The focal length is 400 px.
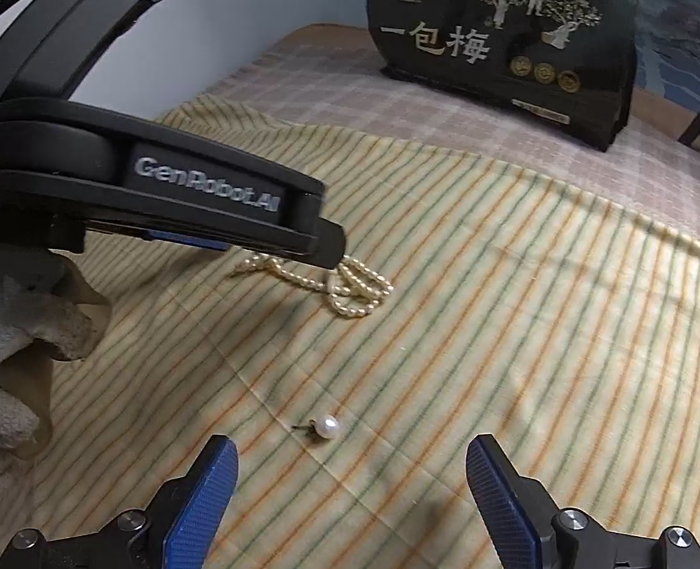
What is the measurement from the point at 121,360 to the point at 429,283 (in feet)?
0.514

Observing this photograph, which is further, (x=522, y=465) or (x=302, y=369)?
(x=302, y=369)

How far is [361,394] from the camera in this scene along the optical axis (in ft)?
0.485

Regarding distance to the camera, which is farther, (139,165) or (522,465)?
(522,465)

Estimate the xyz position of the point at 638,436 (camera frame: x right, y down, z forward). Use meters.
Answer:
(0.111, 0.054, 0.115)

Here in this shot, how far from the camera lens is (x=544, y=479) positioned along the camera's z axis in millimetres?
114

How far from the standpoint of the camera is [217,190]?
8.1 centimetres

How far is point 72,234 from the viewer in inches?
3.85

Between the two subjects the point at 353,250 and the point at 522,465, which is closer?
the point at 522,465

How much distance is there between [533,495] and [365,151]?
0.223m

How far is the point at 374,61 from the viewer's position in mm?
378

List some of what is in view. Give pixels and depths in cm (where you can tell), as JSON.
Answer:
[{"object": "necklace", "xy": [341, 285]}, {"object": "earring", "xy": [327, 425], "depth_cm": 13.8}]

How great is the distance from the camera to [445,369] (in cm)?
14.9

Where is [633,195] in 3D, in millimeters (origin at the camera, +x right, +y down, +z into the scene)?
(177, -63, 201)

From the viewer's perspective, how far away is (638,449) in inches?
4.38

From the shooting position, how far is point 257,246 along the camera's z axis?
0.317 feet

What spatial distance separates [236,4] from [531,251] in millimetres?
449

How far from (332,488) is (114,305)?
0.531 feet
